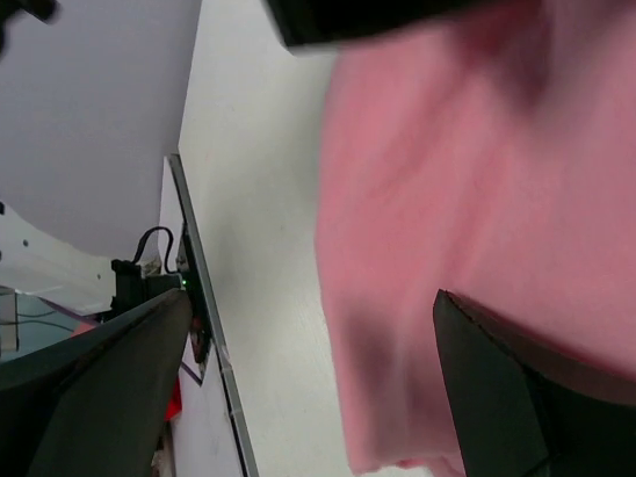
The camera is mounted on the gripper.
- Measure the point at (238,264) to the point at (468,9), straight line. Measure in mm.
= 411
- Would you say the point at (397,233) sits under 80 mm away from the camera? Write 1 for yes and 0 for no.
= 0
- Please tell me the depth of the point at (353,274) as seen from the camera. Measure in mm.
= 200
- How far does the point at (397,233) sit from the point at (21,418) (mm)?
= 142
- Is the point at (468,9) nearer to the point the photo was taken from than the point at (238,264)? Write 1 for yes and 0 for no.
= 1
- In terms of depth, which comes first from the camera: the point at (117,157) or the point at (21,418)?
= point at (21,418)
